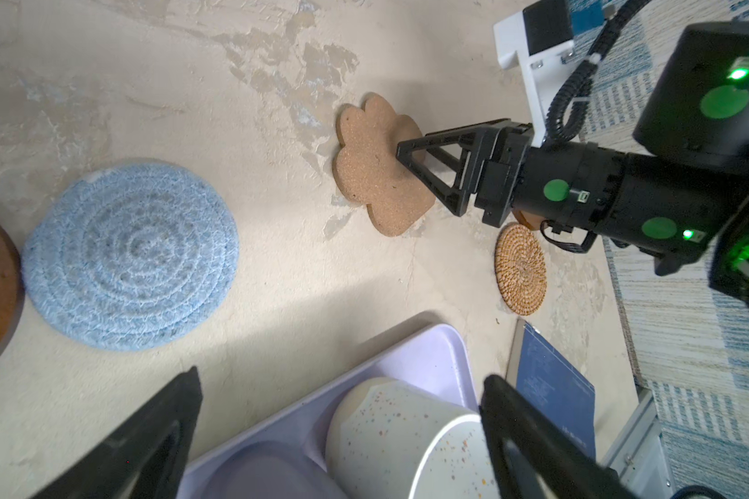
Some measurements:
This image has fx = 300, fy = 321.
- How far is the blue coaster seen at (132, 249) displaced sideways from the gripper fingers (centimeters)?
= 12.1 to the left
- camera to the blue coaster distance pls
Measure in centimeters. Number only.
= 18.0
